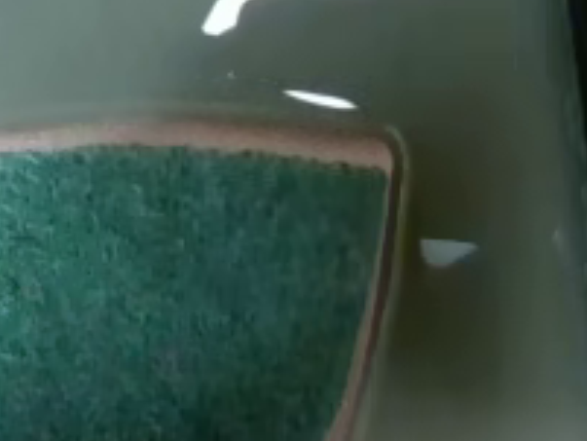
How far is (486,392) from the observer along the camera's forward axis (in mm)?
123

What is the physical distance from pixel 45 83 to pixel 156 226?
0.037 meters

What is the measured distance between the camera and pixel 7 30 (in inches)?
4.56

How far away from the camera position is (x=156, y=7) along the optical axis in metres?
0.116

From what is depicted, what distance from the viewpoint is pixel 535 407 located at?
0.123 m

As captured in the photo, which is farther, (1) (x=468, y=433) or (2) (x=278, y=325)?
(1) (x=468, y=433)

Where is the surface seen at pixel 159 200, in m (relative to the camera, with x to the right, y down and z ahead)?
(-0.013, -0.002, 0.090)

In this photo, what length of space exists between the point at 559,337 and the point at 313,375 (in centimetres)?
4.0

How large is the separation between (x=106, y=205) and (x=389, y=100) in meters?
0.043

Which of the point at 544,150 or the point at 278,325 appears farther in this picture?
the point at 544,150

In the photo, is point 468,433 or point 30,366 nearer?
point 30,366

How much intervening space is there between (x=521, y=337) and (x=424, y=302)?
0.013 m

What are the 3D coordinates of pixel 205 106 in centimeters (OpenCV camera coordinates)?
(-1.1, -1.4, 11.8)

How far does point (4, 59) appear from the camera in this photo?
11.6cm

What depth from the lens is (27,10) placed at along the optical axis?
11.5 cm

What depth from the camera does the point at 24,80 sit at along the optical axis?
0.383 ft

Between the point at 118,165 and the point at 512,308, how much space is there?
0.184 ft

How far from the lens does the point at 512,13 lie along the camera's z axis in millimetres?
117

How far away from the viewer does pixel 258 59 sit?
117mm

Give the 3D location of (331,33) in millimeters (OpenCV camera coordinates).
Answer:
(4, -23, 117)
